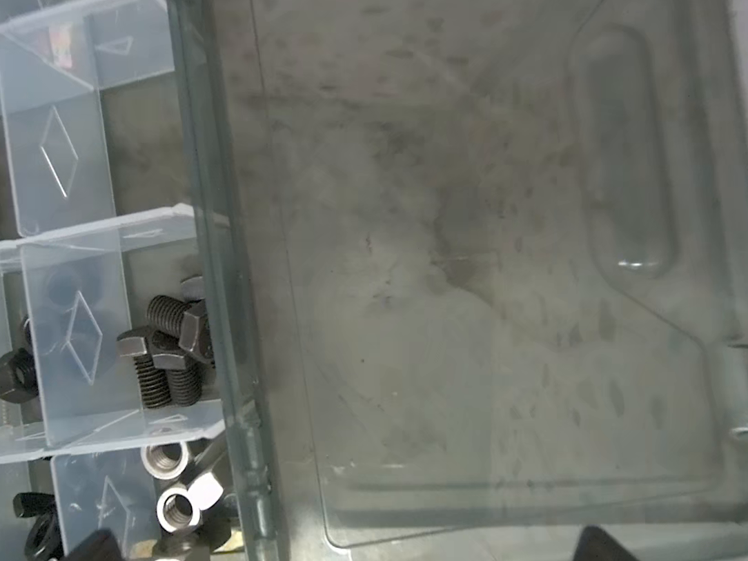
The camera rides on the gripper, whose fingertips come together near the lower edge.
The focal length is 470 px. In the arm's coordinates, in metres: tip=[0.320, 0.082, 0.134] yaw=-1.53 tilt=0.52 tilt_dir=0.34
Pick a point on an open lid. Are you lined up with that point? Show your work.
Open lid: pixel (484, 237)
Where the gripper would land: (388, 418)
Gap right in the picture ≈ 0.043 m
Gap up in the picture ≈ 0.074 m
Picture right, in the arm's axes = (cos(yaw), sin(yaw)) = (cos(-1.53), sin(-1.53)) = (0.041, -0.999)
Picture up, in the arm's axes = (-sin(yaw), cos(yaw)) = (0.999, 0.041)
Move = gap right * picture right + gap up * picture up = 0.043 * (0.041, -0.999) + 0.074 * (0.999, 0.041) = (0.076, -0.040) m
New position = tip + move = (0.320, 0.082) + (0.076, -0.040) = (0.396, 0.042) m
Length of the move = sqrt(0.076^2 + (-0.040)^2) = 0.086 m
Lined up (within 0.02 m)? 0.086 >= 0.02, so no
